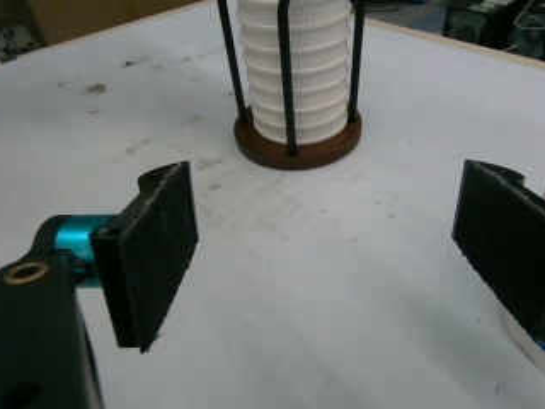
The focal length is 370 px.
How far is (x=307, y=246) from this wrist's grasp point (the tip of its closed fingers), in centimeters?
11.6

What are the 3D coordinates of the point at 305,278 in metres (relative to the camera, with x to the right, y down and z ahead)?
(0.019, 0.042, 0.209)

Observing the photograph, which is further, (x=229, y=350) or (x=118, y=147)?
(x=118, y=147)

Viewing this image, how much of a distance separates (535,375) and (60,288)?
19.1cm

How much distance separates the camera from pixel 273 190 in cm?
26.7

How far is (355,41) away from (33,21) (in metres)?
2.568

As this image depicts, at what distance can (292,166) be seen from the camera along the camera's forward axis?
0.908 ft

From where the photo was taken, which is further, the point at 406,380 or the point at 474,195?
the point at 406,380

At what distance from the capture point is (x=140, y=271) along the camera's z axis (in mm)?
77

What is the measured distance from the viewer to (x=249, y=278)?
0.213 m

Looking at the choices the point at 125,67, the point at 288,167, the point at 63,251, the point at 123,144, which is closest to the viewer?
the point at 63,251

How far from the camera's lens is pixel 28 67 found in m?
0.487

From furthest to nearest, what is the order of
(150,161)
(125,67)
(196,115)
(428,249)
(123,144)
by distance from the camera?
(125,67) → (196,115) → (123,144) → (150,161) → (428,249)

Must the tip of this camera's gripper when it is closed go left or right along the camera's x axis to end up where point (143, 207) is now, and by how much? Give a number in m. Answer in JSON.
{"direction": "left", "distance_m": 0.044}

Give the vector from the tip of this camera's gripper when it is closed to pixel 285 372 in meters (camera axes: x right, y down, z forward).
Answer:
(-0.010, 0.072, 0.061)

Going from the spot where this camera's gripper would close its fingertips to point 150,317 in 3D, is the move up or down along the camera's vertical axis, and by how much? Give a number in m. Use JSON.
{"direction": "down", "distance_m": 0.018}

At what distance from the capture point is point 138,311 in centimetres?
7.6

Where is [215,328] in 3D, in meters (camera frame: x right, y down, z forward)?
(-0.029, 0.064, 0.193)

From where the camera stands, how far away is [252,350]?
182 millimetres

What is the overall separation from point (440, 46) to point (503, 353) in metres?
0.374

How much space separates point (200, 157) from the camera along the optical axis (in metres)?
0.305

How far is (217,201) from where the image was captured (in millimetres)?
264

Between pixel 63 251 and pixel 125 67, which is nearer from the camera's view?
pixel 63 251

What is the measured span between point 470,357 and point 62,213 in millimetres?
272

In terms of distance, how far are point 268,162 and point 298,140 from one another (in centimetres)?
2.9

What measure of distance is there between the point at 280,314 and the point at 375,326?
0.161ft

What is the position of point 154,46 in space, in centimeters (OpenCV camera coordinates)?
(-15.7, -21.0, 50.1)
